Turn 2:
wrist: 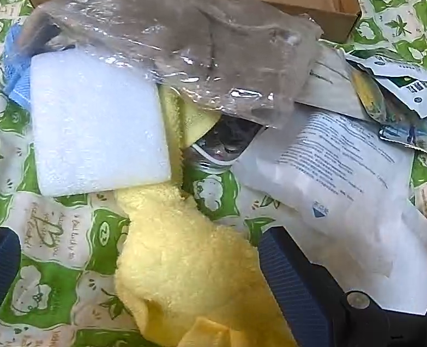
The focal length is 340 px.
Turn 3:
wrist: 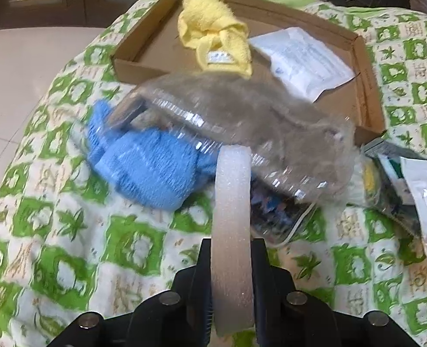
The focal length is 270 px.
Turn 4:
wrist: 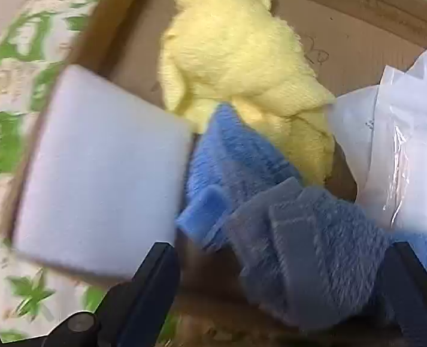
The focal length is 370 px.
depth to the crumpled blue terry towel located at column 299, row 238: 12.8 centimeters
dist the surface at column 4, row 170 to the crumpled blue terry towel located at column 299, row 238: 15.0 centimeters
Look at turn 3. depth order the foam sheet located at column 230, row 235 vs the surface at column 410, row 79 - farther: the surface at column 410, row 79
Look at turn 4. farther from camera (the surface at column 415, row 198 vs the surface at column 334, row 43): the surface at column 334, row 43
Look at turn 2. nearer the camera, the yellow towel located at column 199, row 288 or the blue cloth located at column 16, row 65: the yellow towel
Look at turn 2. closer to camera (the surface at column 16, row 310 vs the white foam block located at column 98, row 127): the surface at column 16, row 310
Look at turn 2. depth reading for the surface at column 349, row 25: 25.2 centimeters
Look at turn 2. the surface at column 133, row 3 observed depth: 15.8 centimeters
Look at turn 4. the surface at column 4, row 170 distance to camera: 17.4 centimeters
